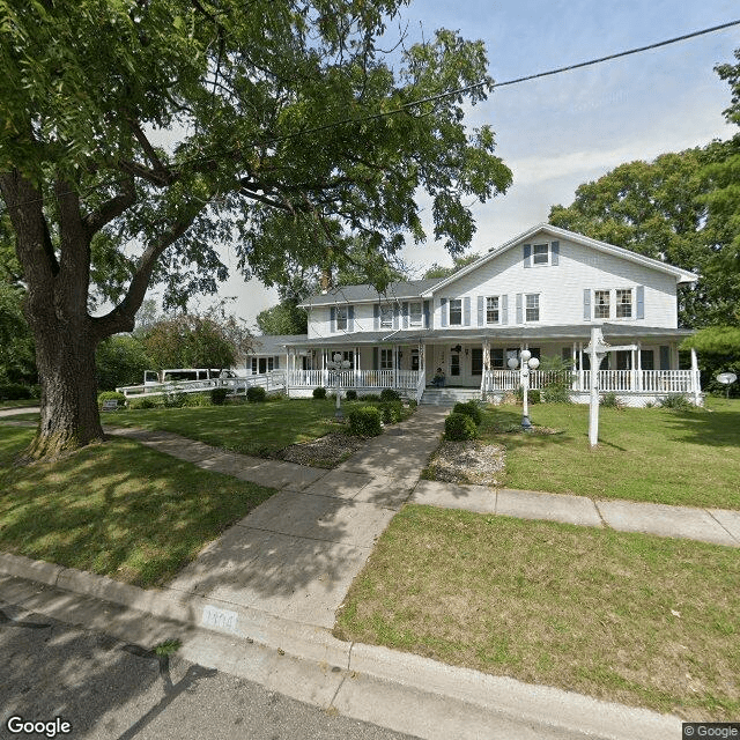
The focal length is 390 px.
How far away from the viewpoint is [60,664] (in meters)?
3.01

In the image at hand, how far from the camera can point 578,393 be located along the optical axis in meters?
17.4

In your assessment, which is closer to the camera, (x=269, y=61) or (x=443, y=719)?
(x=443, y=719)

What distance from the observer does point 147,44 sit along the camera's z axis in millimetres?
4289

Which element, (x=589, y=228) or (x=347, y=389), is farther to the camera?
(x=589, y=228)

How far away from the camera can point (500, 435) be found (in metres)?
10.2

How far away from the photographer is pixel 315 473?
6988 millimetres

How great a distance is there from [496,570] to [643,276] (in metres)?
20.2

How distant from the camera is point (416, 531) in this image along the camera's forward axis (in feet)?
15.6

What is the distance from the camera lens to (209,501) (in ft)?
18.4

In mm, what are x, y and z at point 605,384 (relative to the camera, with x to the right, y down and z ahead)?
(10666, 655, 17500)

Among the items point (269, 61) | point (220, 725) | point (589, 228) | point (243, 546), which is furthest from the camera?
point (589, 228)

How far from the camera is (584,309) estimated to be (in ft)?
63.8

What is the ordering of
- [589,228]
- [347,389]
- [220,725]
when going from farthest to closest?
[589,228], [347,389], [220,725]

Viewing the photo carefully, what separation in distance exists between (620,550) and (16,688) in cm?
546

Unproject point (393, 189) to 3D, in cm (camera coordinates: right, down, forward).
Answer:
(45, -345, 736)

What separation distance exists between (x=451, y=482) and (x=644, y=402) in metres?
14.4

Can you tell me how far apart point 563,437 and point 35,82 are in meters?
10.9

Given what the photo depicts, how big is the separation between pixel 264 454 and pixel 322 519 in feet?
10.6

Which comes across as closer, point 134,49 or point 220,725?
point 220,725

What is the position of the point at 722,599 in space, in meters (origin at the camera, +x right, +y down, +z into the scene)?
(3.09, 2.01, 3.39)

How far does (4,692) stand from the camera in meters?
2.75

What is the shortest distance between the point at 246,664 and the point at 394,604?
4.24 ft
